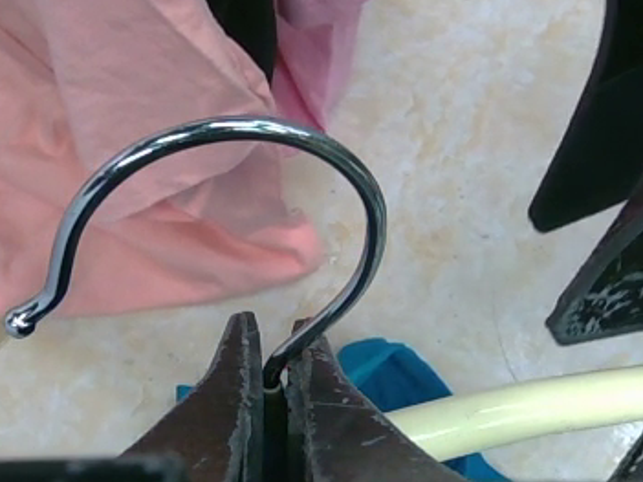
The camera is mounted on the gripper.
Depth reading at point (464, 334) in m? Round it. 0.58
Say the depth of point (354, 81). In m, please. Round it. 0.67
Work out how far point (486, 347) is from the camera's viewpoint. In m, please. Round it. 0.57
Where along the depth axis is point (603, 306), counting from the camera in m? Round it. 0.24
